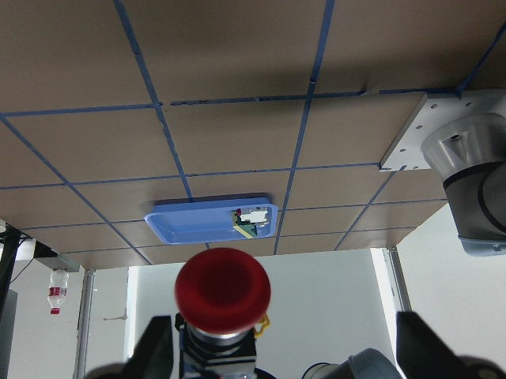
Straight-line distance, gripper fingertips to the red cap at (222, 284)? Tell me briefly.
My estimate: 0.031 meters.

